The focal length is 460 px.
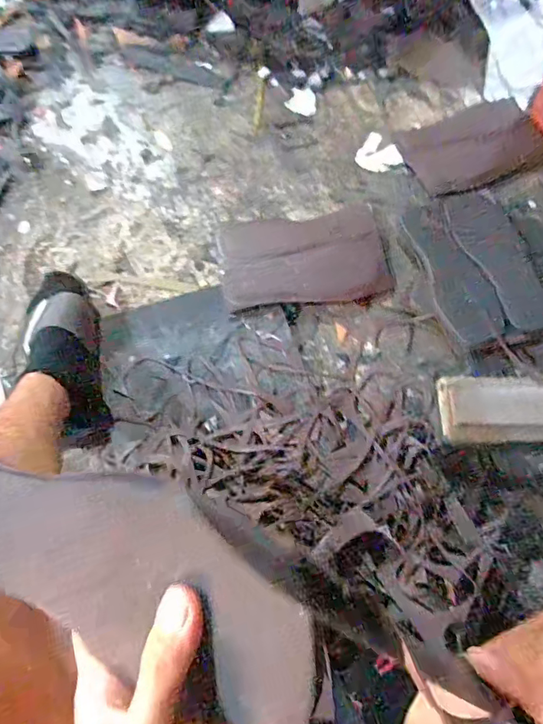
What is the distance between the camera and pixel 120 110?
87.9 centimetres

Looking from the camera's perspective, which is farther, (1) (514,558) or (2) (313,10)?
(2) (313,10)

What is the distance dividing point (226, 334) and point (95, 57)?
2.177 feet

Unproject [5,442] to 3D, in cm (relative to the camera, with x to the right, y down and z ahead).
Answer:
(-24.2, 7.3, 42.2)

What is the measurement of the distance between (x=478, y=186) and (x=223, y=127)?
472 millimetres

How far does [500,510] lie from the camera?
59.1cm

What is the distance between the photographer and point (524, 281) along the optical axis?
691 mm

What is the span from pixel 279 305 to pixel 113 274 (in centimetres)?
28.1

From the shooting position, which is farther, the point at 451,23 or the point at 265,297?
the point at 451,23

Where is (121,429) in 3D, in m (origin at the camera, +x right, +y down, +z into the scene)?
(-0.206, 0.092, 0.638)

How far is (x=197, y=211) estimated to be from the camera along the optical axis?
2.609ft

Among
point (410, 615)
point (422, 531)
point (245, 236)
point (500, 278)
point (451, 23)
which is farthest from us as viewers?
point (451, 23)

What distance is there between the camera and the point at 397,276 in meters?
0.738

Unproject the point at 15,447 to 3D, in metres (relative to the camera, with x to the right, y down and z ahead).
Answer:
(-0.225, 0.075, 0.408)

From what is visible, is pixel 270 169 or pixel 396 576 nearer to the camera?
pixel 396 576

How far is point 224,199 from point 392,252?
301 millimetres

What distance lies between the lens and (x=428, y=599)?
0.507m

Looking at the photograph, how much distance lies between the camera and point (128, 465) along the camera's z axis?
617 millimetres

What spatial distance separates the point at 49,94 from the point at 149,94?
0.188m

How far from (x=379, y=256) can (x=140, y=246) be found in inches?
15.55

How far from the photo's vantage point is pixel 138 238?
0.780 meters

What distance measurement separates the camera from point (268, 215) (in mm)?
797

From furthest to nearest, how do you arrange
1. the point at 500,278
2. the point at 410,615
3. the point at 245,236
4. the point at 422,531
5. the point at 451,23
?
the point at 451,23, the point at 245,236, the point at 500,278, the point at 422,531, the point at 410,615
